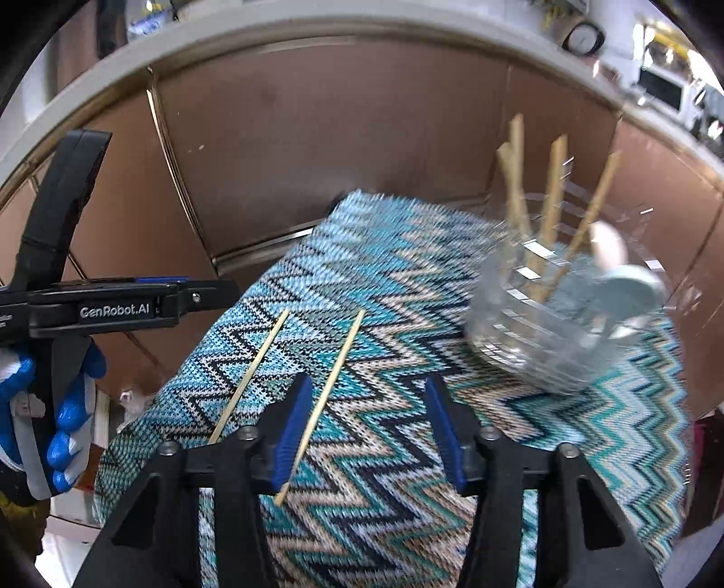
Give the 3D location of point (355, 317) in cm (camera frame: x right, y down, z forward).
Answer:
(-1.3, 0.9, 26.9)

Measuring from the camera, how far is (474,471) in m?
0.064

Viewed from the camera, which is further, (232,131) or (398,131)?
(398,131)

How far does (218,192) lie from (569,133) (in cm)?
79.5

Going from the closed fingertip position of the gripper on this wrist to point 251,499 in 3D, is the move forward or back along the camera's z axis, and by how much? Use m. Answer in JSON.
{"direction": "back", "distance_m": 0.079}

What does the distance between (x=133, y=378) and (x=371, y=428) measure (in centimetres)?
67.1

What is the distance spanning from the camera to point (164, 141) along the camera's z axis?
24.4 centimetres

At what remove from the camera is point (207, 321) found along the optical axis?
1.634 ft

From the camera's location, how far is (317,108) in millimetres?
307

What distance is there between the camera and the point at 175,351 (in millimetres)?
513

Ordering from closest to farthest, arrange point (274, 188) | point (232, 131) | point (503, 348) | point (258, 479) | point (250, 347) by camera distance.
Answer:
point (258, 479) < point (503, 348) < point (250, 347) < point (232, 131) < point (274, 188)

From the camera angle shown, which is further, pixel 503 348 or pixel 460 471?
pixel 503 348

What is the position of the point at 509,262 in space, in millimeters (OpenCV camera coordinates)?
(98, -32, 174)

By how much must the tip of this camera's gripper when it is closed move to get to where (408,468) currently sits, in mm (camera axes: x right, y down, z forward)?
(28, 79, 48)

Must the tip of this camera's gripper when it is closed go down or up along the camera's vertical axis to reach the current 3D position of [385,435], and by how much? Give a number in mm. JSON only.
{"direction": "down", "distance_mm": 59}

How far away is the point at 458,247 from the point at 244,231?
323 mm

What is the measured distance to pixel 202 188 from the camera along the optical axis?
0.322 metres

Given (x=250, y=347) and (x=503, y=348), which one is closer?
(x=503, y=348)

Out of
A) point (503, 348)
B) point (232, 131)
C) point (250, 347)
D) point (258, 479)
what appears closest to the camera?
point (258, 479)

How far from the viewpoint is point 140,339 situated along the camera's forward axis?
443mm

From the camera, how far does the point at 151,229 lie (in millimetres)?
319

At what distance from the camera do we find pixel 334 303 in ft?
0.925

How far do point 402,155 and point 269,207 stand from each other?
232 mm

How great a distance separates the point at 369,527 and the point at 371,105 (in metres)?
0.480

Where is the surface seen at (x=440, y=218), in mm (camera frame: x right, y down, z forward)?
(102, -128, 377)

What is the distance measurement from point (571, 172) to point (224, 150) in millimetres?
808

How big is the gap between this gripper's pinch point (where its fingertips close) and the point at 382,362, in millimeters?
109
